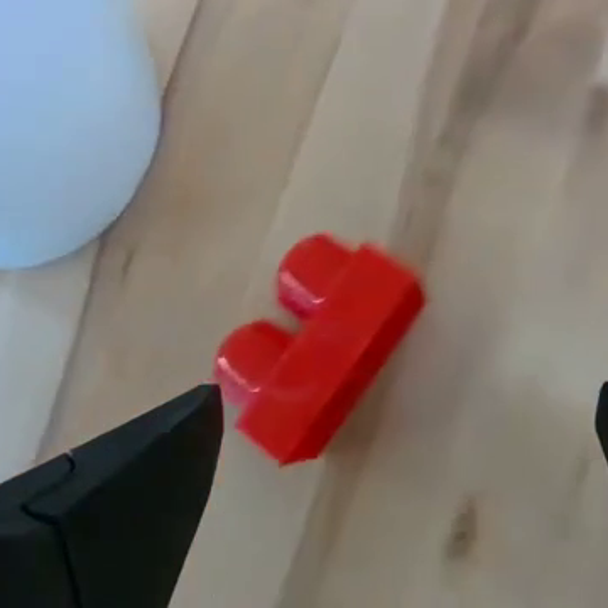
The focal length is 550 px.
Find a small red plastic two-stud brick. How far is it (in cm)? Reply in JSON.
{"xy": [320, 345], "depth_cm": 14.8}
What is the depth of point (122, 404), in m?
0.185
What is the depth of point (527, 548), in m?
0.167
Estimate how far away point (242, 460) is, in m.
0.178
